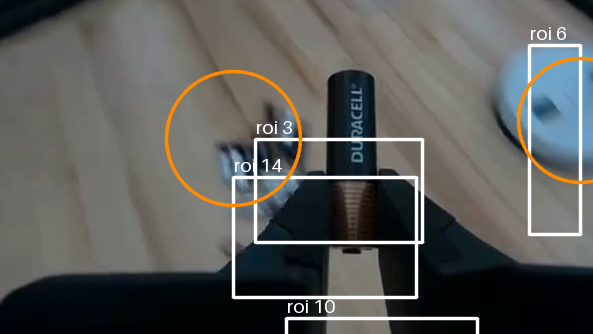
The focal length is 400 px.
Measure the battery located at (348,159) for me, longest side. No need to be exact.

5 centimeters

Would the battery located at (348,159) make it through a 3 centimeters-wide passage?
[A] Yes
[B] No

[A] Yes

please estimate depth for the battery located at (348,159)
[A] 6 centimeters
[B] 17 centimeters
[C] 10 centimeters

[C] 10 centimeters

